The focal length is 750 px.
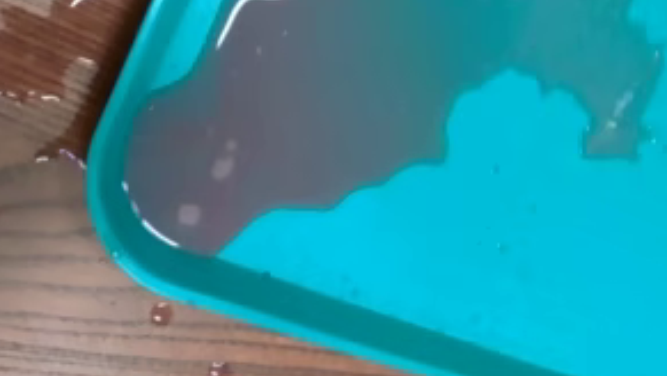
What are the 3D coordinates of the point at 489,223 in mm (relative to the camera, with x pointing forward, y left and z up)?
(322, -65, -15)

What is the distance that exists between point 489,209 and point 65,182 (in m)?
0.172

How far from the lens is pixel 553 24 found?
30.2cm

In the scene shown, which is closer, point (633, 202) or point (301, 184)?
point (301, 184)

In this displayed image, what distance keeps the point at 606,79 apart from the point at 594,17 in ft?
0.091

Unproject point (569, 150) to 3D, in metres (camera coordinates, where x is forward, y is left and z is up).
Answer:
(0.325, -0.100, 0.016)

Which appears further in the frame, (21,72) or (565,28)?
(565,28)

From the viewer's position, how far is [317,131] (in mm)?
278

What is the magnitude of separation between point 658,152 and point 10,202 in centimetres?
27.5

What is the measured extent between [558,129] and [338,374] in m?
0.139

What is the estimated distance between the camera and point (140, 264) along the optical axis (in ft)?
0.834

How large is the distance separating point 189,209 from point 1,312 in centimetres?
7.5

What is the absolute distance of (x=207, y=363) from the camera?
295 mm

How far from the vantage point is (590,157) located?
0.331 meters

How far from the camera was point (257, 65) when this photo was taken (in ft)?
0.855

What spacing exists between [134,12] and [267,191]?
3.18 inches

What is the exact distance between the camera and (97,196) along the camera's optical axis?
24.4cm

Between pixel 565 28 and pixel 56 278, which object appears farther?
pixel 565 28

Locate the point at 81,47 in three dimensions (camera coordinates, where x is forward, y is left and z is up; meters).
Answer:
(0.238, 0.083, 0.046)

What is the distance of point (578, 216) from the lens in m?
0.339

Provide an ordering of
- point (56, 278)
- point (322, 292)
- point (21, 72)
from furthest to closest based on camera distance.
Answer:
point (322, 292) → point (56, 278) → point (21, 72)

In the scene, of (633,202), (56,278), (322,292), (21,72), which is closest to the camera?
(21,72)

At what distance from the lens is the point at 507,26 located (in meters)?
0.294
